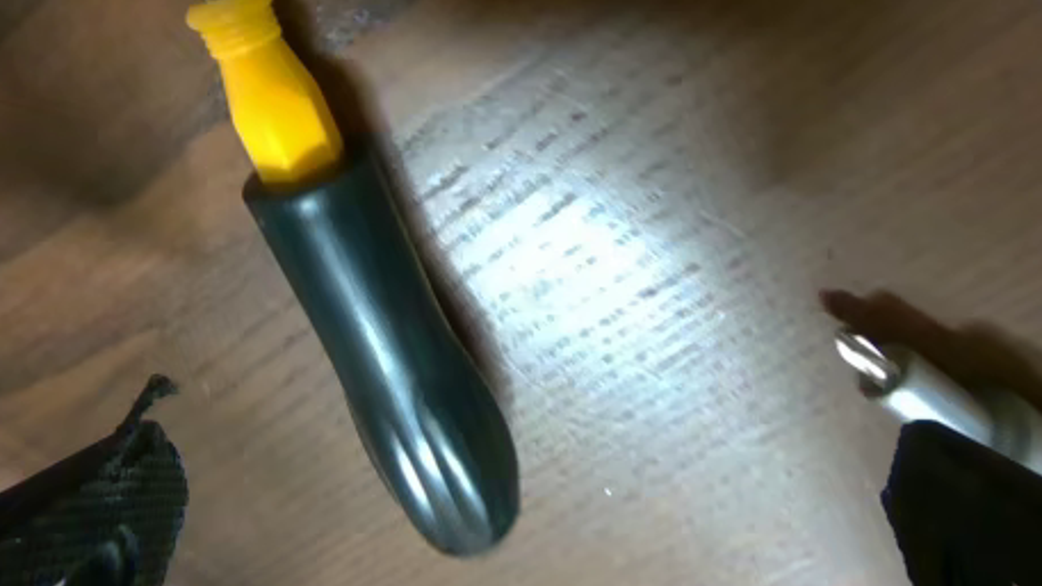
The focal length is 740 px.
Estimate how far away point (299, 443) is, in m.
0.137
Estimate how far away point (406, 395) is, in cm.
11.0
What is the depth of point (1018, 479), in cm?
7.5
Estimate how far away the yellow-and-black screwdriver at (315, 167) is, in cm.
9.5
